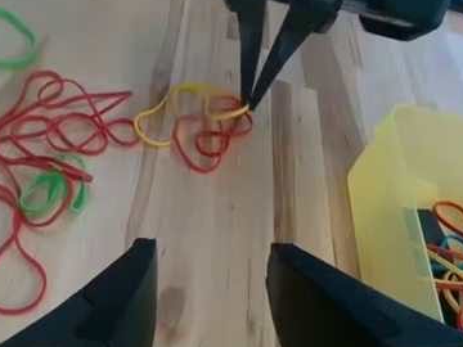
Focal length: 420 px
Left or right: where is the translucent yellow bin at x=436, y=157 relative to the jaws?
right
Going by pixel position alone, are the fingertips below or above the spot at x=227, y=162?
below
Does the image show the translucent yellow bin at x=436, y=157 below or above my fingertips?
above
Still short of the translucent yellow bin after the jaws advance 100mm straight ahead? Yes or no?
yes
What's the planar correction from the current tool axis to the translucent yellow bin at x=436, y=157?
187mm right, then 38mm down
